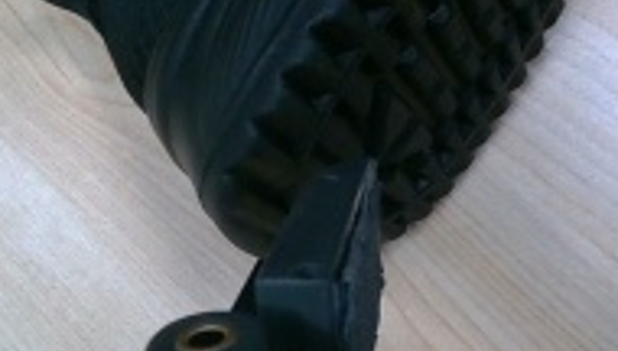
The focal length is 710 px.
range to point <8, 206> = 0.22 m.
point <450, 151> camera range = 0.17 m.
range delta point <157, 186> minus point <434, 112> = 0.05 m.
point <37, 131> camera range = 0.22 m.
camera range to point <496, 121> = 0.19 m.
depth of point <82, 1> = 0.20 m.
dist point <82, 1> to point <8, 206> = 0.06 m.
Euclidean point <450, 151>–point <157, 186> = 0.08 m.
